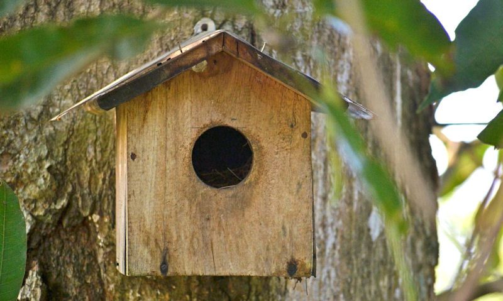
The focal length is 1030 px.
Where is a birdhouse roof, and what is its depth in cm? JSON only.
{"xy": [197, 55], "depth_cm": 77.4}
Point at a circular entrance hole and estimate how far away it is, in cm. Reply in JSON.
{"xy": [222, 157], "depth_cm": 88.8}
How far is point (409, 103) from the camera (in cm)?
106.5
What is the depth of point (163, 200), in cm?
79.9
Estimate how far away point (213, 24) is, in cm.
90.4
